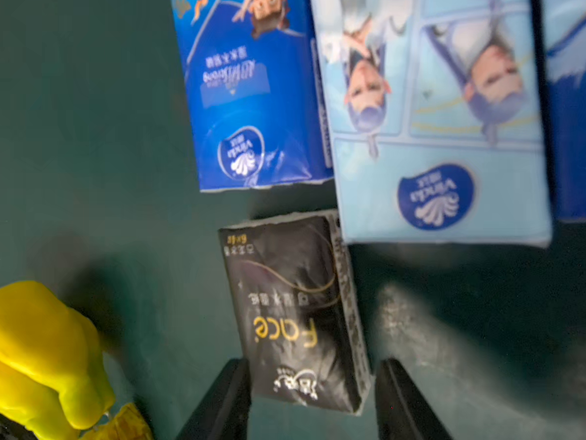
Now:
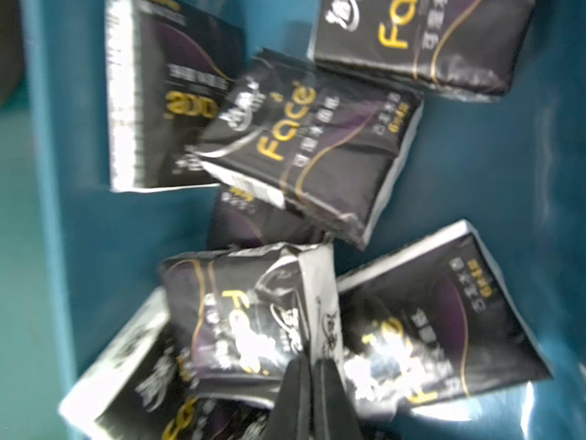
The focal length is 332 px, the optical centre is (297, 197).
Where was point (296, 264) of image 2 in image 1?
moved
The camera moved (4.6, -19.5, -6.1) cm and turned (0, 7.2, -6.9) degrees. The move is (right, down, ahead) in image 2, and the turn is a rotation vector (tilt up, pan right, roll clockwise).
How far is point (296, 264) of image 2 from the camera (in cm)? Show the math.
In image 1: it moved, so can't triangulate
Depth ≈ 9.1 cm
